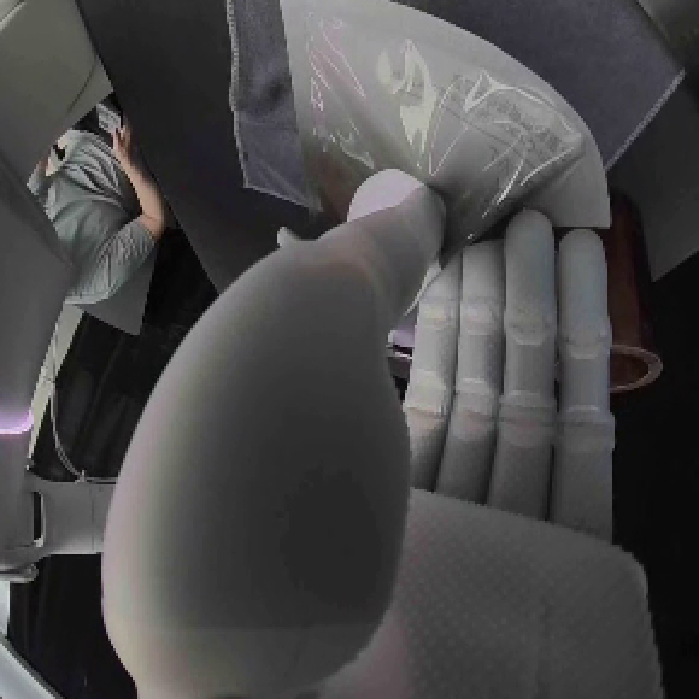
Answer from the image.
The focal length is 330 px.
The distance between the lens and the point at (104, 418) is 130 centimeters.
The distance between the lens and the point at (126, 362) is 138 centimeters.
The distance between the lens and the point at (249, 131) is 28 centimeters.
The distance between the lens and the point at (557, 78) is 15 centimeters.
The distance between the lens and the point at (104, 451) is 125 centimeters.
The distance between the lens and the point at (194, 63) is 23 centimeters.
